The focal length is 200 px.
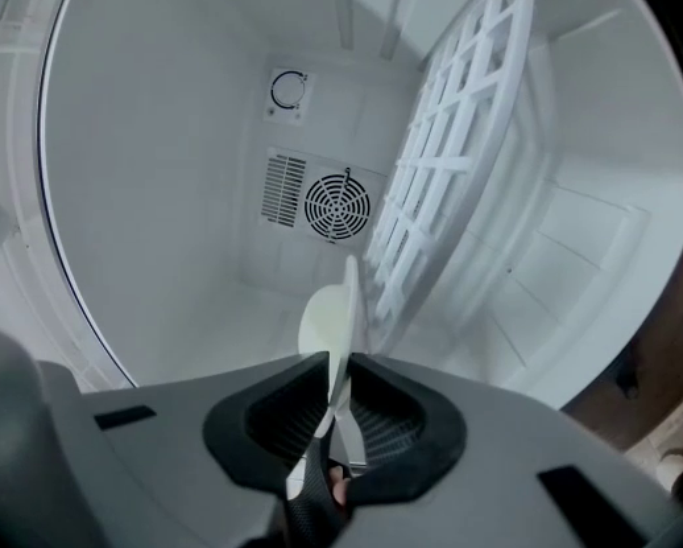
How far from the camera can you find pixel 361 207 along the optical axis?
0.230 m

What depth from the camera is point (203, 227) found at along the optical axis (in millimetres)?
188

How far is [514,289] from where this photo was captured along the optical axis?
21.5 cm

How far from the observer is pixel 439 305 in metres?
0.311

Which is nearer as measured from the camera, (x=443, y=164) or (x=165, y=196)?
(x=443, y=164)

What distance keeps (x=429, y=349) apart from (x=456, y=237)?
298 mm

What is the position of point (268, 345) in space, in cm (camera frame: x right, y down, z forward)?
(-9.6, 9.4, 24.9)

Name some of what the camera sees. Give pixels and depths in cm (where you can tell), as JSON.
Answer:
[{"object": "fan vent", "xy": [336, 205], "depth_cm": 23.0}, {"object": "white wire shelf", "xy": [454, 176]}, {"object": "plate", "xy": [331, 321]}]

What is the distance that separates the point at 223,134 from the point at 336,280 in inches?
9.24

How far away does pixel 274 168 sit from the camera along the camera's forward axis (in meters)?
0.219

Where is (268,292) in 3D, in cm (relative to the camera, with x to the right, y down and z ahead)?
(-11.9, 3.1, 31.7)

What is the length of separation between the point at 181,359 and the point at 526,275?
0.424m

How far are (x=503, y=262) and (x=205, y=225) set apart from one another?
0.387m

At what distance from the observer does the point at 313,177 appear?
22.1cm

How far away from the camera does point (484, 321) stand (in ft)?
0.844

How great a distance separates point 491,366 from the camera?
0.221 meters

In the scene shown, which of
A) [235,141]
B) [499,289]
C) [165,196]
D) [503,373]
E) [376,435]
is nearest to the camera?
[376,435]

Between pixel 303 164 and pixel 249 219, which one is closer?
pixel 303 164
